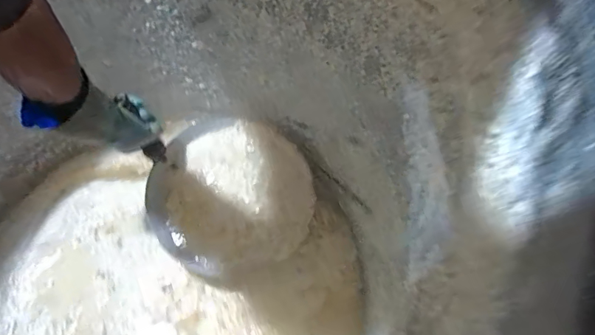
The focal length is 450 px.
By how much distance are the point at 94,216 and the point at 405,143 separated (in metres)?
0.671

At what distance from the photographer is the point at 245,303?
842 millimetres

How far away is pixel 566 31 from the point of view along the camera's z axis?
24.9 centimetres

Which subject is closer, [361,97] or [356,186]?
[361,97]

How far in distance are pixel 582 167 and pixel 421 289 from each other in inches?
10.75

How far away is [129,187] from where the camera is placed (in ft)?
3.116

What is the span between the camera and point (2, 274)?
0.845 m

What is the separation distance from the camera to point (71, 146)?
3.187 ft

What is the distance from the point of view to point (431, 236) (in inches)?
18.25

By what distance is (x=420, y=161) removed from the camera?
0.514m

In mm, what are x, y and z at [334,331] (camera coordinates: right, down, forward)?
(68, 306, 829)

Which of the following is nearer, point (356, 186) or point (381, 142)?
point (381, 142)

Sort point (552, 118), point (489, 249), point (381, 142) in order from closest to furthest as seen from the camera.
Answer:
point (552, 118), point (489, 249), point (381, 142)

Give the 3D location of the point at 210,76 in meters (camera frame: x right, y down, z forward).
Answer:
(-0.174, -0.183, 0.895)

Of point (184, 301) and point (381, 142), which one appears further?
point (184, 301)

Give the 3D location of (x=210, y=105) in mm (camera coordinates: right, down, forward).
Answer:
(-192, -135, 979)

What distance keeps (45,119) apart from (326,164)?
1.660 feet

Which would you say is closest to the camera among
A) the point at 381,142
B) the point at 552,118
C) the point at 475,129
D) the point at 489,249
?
the point at 552,118

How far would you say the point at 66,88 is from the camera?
55.9 cm

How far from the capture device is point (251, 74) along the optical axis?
2.774 ft

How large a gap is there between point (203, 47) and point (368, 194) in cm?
40.8

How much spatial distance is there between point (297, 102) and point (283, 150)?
107mm

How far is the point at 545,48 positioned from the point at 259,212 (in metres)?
0.641
